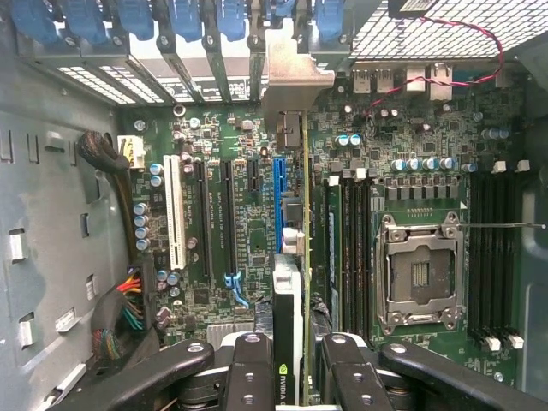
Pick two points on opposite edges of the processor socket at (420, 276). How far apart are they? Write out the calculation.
Physical span ≈ 8.3 cm
Edge pixels: (418, 225), (422, 323)
Span in the image = √((422 - 418)² + (323 - 225)²) = 98 px
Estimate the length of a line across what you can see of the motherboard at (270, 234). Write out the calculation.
Physical span ≈ 30.4 cm
Edge pixels: (136, 237), (512, 231)
Span in the image = √((512 - 136)² + (237 - 231)²) = 376 px
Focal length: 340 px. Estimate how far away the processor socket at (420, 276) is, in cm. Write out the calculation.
Depth = focal length × physical span / span in the image = 340 × 8.3 / 98 = 28.8 cm
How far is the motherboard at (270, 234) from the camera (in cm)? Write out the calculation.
Depth = focal length × physical span / span in the image = 340 × 30.4 / 376 = 27.5 cm
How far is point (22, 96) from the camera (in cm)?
15.1
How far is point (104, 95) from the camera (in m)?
0.216
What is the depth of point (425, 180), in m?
0.273
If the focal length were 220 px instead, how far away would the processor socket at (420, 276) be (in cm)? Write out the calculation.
Depth = focal length × physical span / span in the image = 220 × 8.3 / 98 = 18.6 cm
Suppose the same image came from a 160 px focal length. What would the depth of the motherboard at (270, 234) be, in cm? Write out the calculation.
Depth = focal length × physical span / span in the image = 160 × 30.4 / 376 = 12.9 cm
